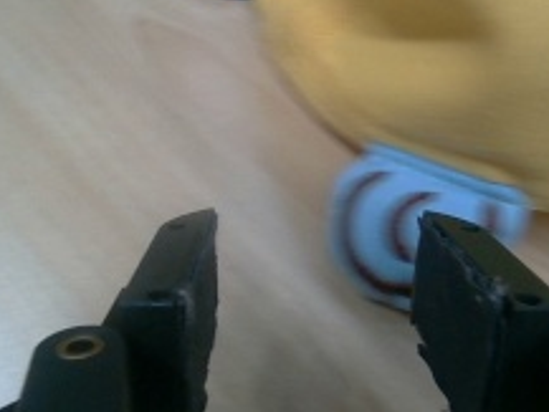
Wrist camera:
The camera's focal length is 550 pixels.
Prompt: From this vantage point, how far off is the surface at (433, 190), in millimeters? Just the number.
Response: 137

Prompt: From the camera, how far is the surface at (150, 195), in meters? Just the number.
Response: 0.152

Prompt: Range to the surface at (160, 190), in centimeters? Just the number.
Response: 15.3

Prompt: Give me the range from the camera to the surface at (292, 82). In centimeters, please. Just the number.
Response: 17.4

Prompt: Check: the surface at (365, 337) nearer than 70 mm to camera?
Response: no

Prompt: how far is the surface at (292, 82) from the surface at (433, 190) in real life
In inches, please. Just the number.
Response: 2.4

